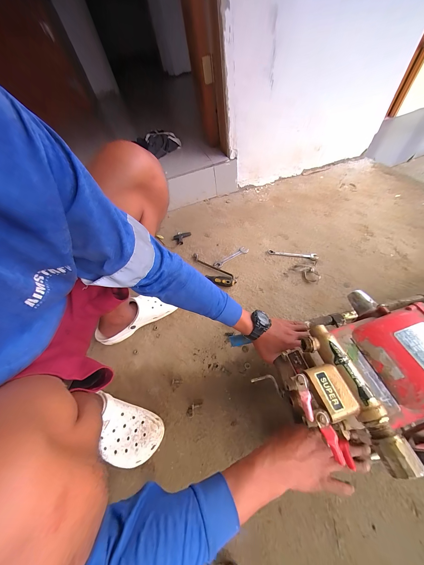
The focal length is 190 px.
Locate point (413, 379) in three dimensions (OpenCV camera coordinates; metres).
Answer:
(0.300, 0.144, 0.289)

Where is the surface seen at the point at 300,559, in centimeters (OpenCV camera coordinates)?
(16.0, 50.0, 35.0)

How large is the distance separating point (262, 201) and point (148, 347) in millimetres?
833

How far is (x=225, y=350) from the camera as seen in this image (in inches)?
22.54

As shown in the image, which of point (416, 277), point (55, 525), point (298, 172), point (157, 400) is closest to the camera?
point (55, 525)

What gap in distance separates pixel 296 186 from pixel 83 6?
2314 mm

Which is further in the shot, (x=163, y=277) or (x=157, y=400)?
(x=157, y=400)

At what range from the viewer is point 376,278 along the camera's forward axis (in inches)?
26.32

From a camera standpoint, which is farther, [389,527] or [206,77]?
[206,77]

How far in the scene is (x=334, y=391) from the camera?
24.1cm

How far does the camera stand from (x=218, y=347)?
1.897ft

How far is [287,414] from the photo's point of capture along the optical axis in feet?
1.494

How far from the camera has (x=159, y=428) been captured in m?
0.452

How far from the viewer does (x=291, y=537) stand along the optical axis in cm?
36.6

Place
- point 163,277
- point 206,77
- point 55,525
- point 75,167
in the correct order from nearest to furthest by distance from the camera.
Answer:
point 55,525 → point 75,167 → point 163,277 → point 206,77

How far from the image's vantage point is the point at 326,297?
64.3 centimetres

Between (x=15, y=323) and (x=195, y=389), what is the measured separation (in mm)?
424

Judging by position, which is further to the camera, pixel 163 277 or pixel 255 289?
pixel 255 289

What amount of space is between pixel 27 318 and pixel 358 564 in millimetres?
675

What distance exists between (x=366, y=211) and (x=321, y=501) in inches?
40.73

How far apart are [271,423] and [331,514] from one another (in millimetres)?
174

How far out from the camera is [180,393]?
1.694ft

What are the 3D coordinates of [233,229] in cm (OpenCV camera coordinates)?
(9.5, -23.8, 86.9)
